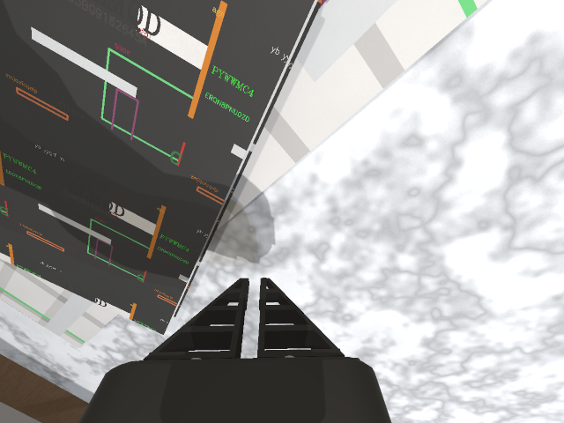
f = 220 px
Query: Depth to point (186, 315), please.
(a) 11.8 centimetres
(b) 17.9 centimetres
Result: b
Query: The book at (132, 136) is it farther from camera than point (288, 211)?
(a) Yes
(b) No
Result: b
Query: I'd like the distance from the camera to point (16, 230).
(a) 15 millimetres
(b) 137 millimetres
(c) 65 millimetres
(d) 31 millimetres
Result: b
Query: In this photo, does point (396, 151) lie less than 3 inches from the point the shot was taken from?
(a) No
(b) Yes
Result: a
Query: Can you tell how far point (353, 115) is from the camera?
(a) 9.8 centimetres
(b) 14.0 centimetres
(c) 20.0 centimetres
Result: a
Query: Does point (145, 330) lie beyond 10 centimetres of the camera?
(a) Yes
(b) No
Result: a
